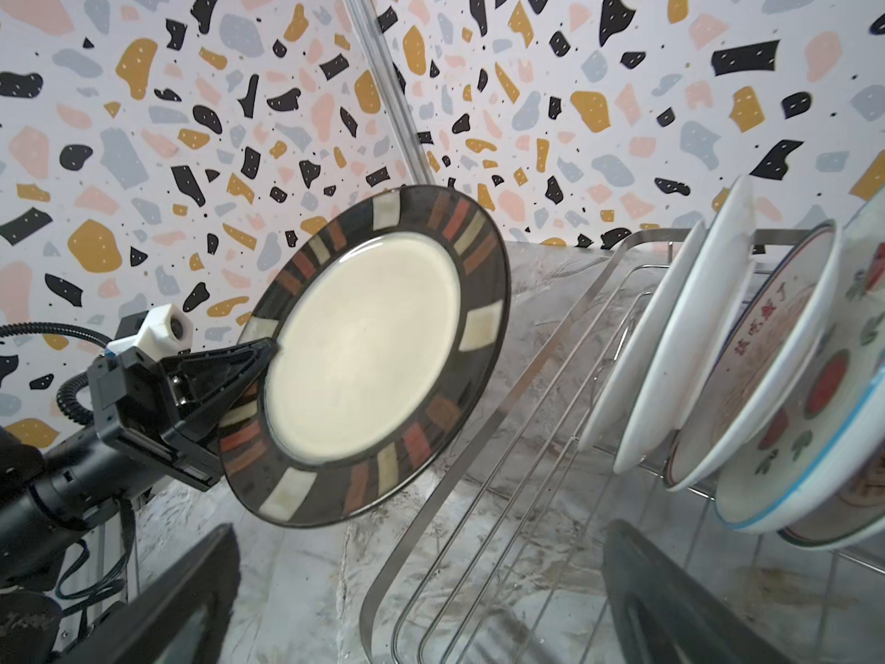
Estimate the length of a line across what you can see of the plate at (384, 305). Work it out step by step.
True span ≈ 21.2 cm
Edges: (262, 518), (466, 196)
Apparent span = √((466 - 262)² + (518 - 196)²) = 381 px
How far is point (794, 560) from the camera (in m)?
0.238
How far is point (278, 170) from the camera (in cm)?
64.1
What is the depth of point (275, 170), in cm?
63.8
